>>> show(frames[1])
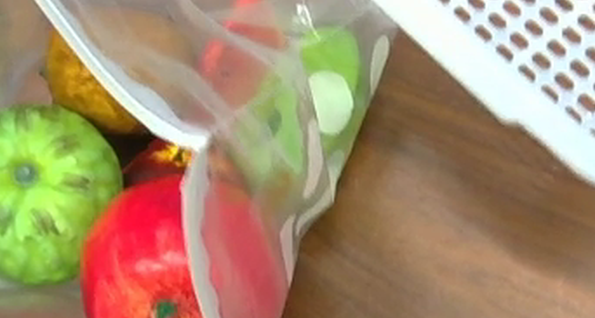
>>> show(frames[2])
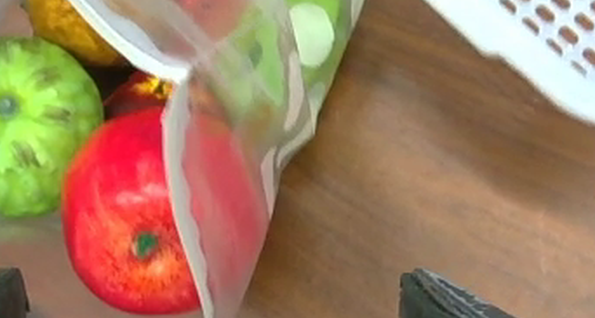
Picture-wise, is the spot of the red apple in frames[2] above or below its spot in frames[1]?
above
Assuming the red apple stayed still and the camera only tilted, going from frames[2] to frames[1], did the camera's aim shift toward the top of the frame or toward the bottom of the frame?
toward the top of the frame
